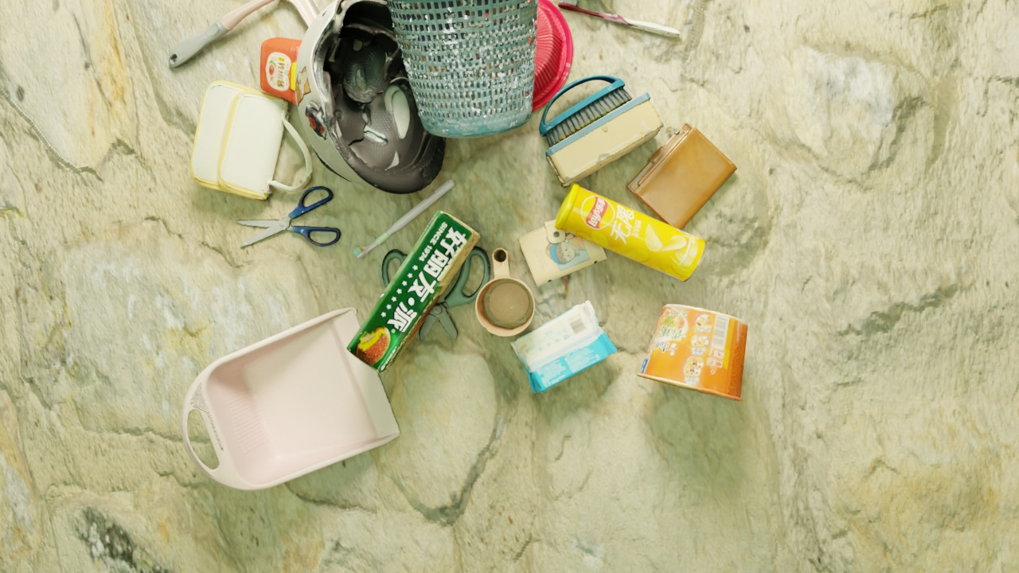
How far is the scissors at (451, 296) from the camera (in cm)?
112.1
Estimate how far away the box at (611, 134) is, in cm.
106.2
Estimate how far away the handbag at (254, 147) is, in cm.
111.1
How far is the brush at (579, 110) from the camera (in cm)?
107.7
